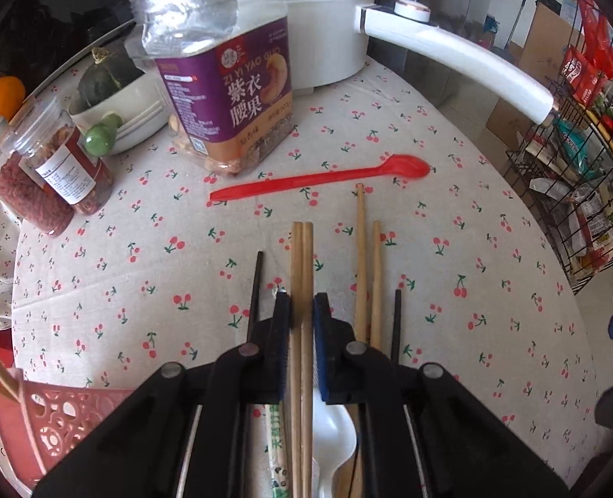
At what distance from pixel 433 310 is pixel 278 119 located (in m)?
0.19

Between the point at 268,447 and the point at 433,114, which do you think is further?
the point at 433,114

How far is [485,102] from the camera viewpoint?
0.77 m

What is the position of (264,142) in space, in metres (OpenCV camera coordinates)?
(-0.034, -0.087, 0.190)

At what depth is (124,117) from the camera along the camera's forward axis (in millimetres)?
169

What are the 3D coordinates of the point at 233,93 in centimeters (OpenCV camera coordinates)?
(-4.5, -9.6, 12.9)

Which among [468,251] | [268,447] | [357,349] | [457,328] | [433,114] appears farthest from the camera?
[433,114]

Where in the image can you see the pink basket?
(45, 422)

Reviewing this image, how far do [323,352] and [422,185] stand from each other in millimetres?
169

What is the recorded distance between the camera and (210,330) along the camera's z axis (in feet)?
0.48

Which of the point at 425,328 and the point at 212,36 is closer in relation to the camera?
the point at 212,36

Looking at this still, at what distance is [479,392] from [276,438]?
0.14m

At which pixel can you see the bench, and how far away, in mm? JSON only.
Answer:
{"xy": [476, 287], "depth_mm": 153}

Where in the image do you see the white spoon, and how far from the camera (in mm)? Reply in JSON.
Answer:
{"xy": [334, 434], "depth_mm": 118}

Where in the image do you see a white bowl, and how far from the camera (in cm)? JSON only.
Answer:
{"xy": [128, 108], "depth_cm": 16.5}

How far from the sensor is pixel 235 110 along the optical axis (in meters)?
0.14

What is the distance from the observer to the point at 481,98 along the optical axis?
78.3cm

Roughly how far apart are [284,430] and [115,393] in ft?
0.36

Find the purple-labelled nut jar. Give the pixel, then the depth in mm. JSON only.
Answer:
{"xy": [230, 99], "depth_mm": 130}

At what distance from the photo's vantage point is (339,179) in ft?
0.63

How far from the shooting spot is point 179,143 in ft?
0.63

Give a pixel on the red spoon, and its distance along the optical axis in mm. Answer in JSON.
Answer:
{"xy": [324, 176], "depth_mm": 193}

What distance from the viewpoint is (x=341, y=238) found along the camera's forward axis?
0.566 ft
